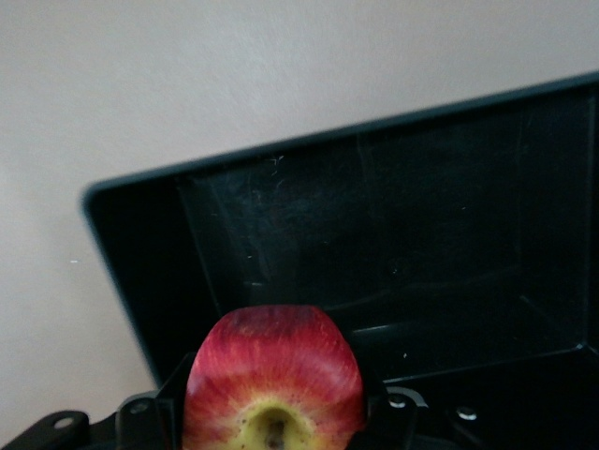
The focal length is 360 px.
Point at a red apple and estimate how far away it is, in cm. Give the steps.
Pixel: (271, 371)
Edge pixels: (188, 377), (361, 377)
Size in the image = 361 - 188 = 173 px
Physical size ≈ 6.3 cm
Depth = focal length × physical size / size in the image = 360 × 6.3 / 173 = 13.1 cm
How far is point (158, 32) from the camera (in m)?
0.241
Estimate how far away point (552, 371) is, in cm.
30.3
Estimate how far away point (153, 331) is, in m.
0.209
